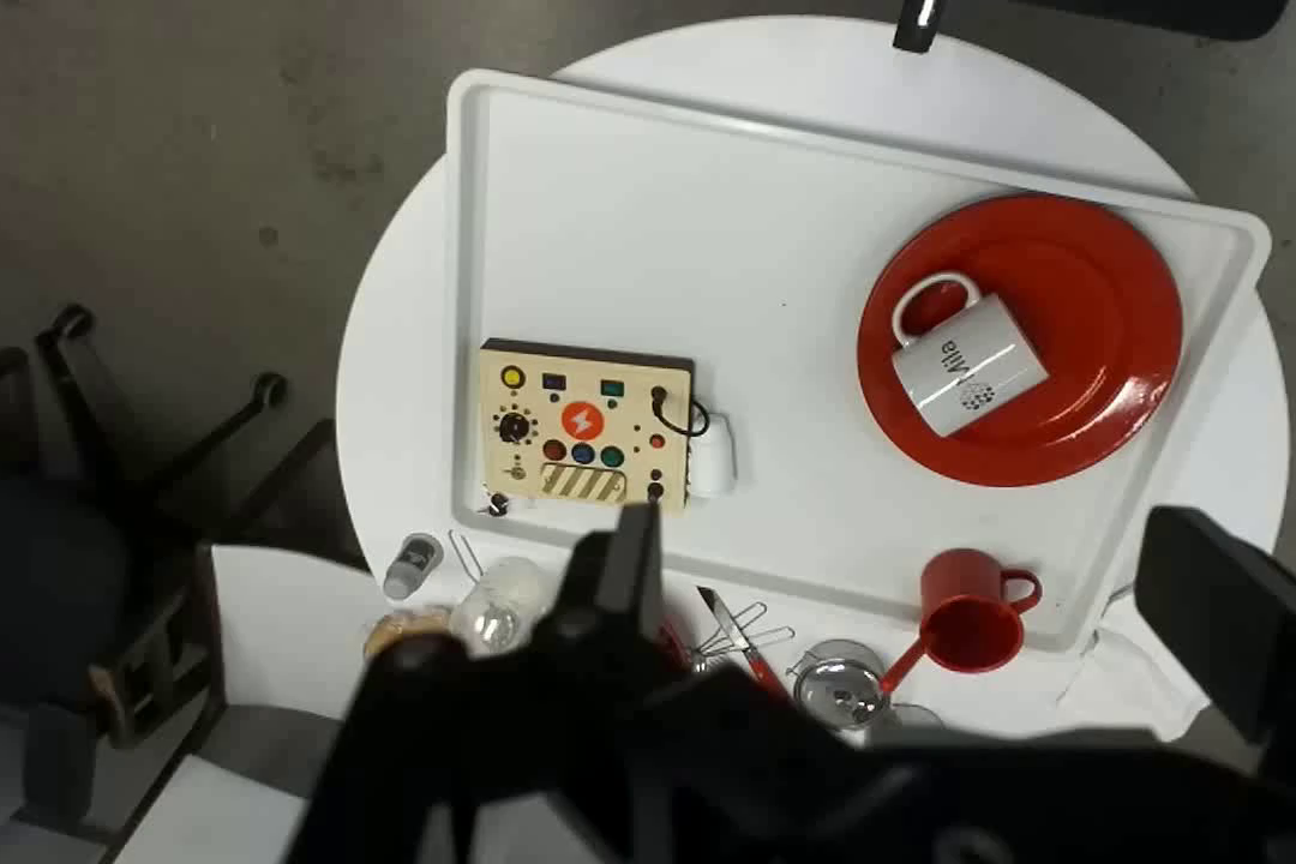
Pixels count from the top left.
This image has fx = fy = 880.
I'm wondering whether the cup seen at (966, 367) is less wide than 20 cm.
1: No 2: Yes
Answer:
2
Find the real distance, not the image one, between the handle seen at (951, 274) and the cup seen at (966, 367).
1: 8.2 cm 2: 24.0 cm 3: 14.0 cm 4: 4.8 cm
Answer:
1
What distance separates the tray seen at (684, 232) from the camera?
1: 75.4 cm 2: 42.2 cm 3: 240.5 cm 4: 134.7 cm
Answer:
1
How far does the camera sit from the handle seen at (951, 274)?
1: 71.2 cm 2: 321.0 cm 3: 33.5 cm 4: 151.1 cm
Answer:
1
